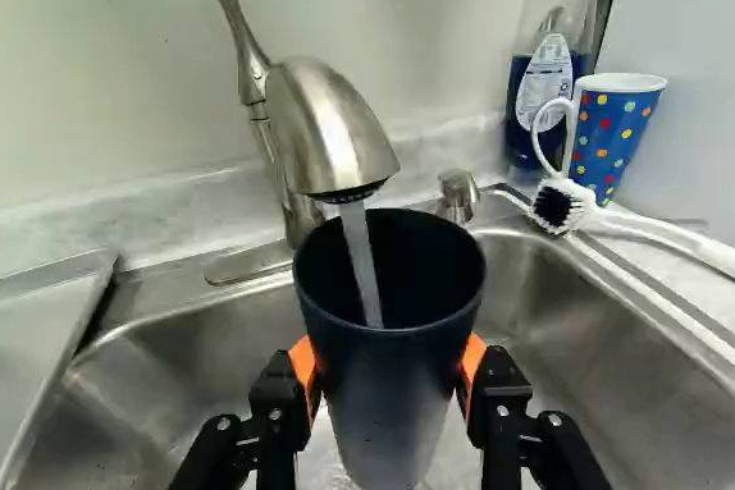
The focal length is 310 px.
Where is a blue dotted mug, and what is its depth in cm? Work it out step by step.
Position in the image: (611, 108)
Opposite edges: (550, 100), (637, 144)
Size in the image = sqrt((637 - 550)^2 + (144 - 100)^2) = 97 px
Physical size: about 10.8 cm
Depth = focal length * physical size / size in the image = 310 * 10.8 / 97 = 34.5 cm
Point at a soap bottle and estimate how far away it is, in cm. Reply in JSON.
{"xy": [555, 33], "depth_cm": 34.6}
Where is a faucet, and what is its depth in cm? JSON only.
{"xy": [327, 151], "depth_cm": 12.7}
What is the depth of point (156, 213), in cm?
38.4
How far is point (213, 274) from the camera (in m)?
0.38
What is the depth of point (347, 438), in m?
0.14
